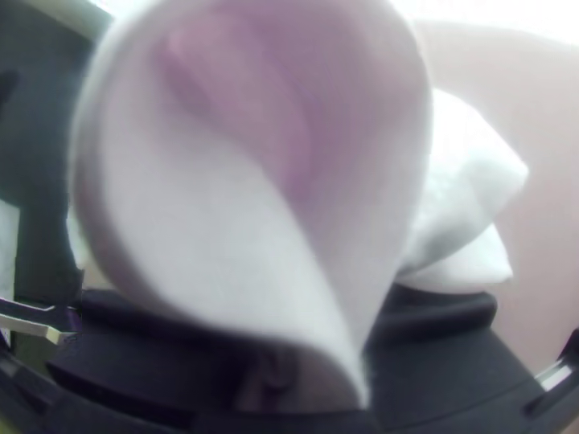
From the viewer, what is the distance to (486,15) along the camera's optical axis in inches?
7.63

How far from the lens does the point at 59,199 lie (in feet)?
2.77

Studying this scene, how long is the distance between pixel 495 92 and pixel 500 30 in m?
0.09

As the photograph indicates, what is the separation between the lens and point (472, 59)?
0.20 metres

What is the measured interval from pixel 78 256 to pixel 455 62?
3.264ft

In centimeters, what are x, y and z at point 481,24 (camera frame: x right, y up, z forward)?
(22.0, 20.8, 19.6)

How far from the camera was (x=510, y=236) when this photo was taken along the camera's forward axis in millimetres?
167

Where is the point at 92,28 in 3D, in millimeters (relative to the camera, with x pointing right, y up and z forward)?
(-916, 824, 790)

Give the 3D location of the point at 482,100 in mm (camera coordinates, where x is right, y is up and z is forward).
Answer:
(181, 102, 195)

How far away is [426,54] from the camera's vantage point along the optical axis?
232 millimetres

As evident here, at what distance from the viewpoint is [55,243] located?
29.92 inches

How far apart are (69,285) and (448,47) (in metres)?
1.08

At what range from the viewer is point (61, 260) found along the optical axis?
72.8 centimetres

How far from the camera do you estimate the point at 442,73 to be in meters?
0.22

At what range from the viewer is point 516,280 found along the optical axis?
15.7cm
